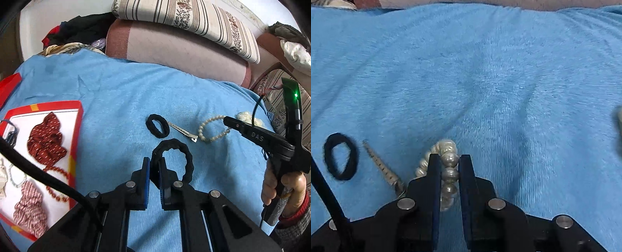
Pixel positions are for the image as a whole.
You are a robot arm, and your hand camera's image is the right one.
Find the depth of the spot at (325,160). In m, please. 0.19 m, roughly.
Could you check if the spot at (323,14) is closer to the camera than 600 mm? Yep
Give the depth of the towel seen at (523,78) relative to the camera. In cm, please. 24 cm.
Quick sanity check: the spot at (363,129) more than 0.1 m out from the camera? Yep
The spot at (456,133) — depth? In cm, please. That's 20 cm.
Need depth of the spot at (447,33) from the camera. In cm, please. Somewhere near 30 cm.
